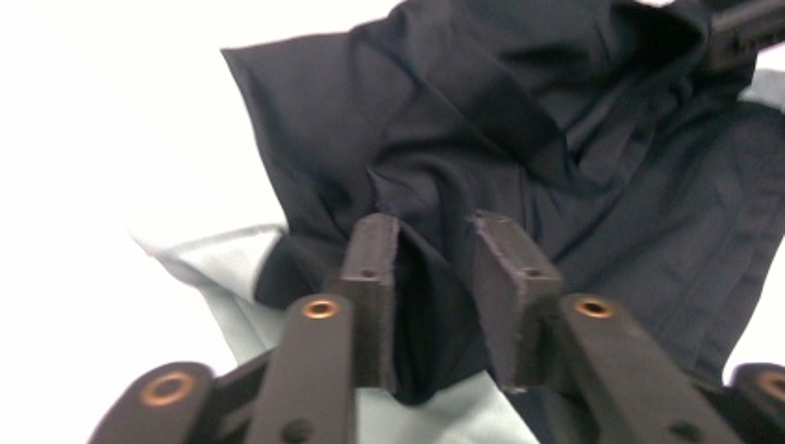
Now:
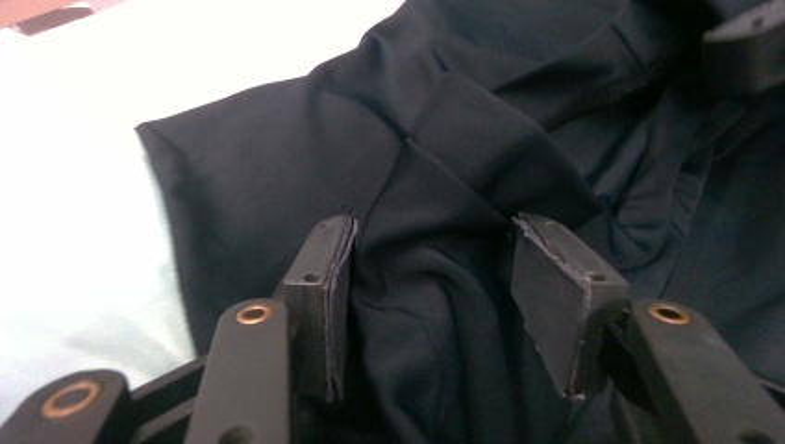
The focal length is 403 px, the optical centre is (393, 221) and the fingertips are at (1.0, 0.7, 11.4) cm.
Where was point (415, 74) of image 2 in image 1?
[432, 40]
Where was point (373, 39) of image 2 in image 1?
[401, 10]
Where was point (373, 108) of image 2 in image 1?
[397, 61]
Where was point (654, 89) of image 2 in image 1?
[615, 74]
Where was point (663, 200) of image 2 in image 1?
[613, 157]
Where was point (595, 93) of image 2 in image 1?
[572, 73]
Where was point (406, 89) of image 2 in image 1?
[423, 51]
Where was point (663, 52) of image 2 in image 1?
[625, 48]
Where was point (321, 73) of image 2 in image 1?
[360, 32]
